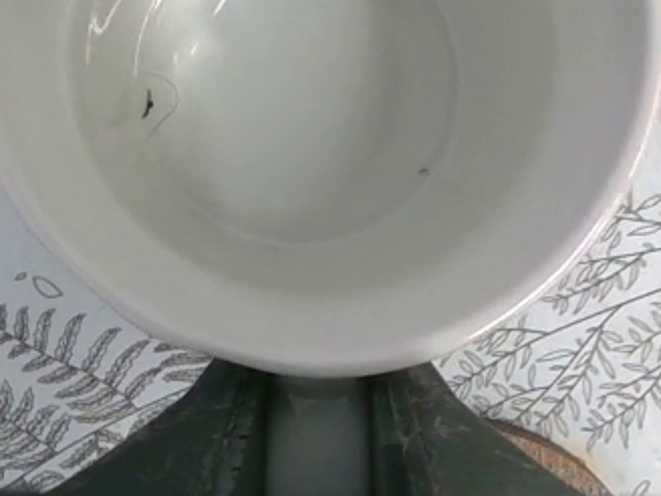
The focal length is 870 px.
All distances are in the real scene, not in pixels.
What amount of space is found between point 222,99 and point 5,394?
14.3cm

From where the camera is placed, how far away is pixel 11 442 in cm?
22.9

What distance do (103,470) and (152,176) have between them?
0.042 m

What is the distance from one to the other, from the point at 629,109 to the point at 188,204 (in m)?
0.057

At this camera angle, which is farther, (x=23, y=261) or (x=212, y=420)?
(x=23, y=261)

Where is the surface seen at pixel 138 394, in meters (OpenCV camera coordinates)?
(-0.050, 0.038, 0.227)

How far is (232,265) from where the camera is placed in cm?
11.1

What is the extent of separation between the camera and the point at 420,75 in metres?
0.121

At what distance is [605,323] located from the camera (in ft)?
0.737

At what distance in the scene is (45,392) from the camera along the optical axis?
0.747ft

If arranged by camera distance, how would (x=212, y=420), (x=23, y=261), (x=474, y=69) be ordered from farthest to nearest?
(x=23, y=261) → (x=474, y=69) → (x=212, y=420)

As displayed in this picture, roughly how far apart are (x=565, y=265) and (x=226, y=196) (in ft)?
0.147

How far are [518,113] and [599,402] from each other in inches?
5.31

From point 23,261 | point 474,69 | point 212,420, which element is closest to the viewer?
point 212,420

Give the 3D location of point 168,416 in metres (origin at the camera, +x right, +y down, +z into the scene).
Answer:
(-0.019, 0.019, 0.100)

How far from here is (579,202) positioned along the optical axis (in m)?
0.106

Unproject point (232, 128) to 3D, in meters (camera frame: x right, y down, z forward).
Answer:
(-0.013, -0.016, 0.117)

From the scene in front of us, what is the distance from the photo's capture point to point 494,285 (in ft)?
0.350

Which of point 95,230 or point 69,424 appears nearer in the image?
point 95,230

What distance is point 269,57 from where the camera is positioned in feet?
0.390

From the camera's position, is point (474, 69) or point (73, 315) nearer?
point (474, 69)

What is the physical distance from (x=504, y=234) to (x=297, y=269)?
27 mm

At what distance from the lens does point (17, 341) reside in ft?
0.743
